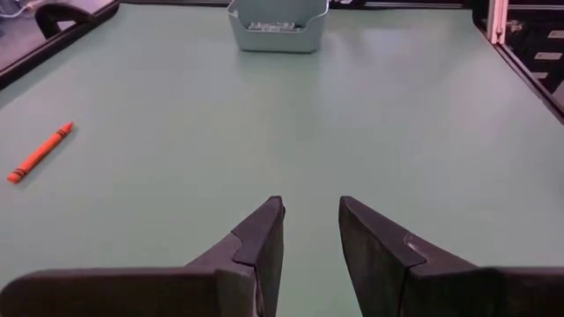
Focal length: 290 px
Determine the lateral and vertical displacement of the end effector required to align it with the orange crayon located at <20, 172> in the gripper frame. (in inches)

Left: 10.2 in, down: 1.8 in.

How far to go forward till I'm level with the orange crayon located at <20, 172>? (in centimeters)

About 14.9 cm.

